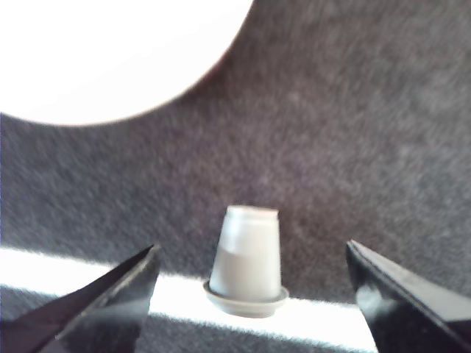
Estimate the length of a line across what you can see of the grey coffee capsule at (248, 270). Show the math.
True span ≈ 4.3 cm
Edges: (243, 316), (256, 207)
Apparent span = √((256 - 243)² + (316 - 207)²) = 110 px
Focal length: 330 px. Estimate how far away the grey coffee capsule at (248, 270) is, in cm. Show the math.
Distance = focal length × true span / apparent span = 330 × 4.3 / 110 = 12.9 cm
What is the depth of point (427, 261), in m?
0.163
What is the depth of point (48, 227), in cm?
15.4
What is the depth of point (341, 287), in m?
0.165
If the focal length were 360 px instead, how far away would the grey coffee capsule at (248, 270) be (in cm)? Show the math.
Distance = focal length × true span / apparent span = 360 × 4.3 / 110 = 14.1 cm
